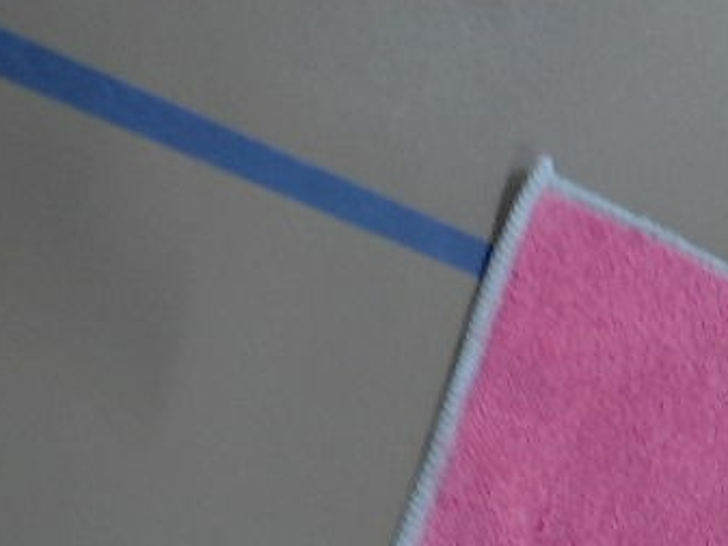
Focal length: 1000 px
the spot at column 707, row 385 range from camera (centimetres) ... 30
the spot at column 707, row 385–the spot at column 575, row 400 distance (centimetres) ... 5
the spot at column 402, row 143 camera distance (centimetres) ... 26
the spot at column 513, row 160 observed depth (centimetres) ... 28
